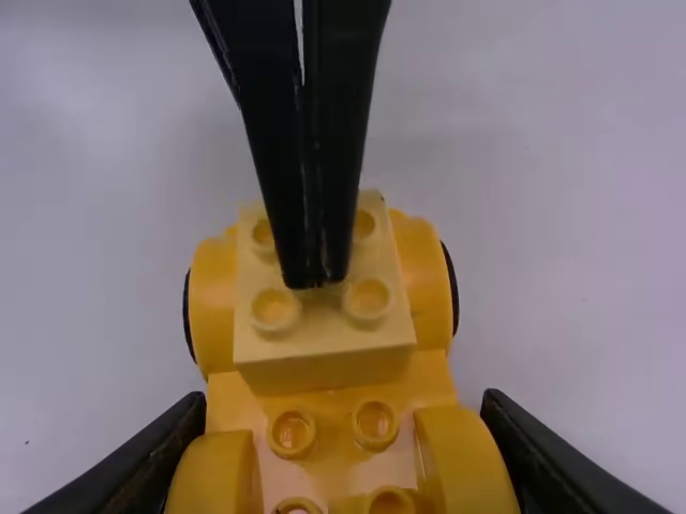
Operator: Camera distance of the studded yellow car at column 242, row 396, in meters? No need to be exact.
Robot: 0.09 meters
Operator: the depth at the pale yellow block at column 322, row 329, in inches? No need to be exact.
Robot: 3 inches
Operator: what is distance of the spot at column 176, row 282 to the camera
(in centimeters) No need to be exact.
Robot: 12 centimeters
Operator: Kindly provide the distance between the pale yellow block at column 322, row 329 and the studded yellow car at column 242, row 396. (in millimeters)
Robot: 26 millimeters
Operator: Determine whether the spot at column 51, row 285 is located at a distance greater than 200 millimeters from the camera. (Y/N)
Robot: N
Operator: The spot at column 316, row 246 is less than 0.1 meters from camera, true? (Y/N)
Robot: Y
